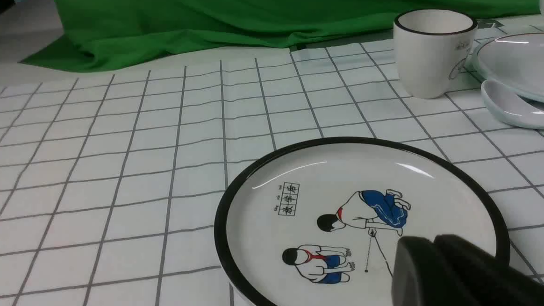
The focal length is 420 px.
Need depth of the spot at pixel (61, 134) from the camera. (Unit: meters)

0.460 m

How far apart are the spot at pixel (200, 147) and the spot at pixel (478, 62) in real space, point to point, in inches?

12.7 in

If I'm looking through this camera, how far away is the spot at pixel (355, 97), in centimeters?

48.5 cm

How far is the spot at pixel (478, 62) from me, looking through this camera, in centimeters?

48.1 cm

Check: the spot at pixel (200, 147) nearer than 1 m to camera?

yes

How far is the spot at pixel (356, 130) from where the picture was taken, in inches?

16.8 in

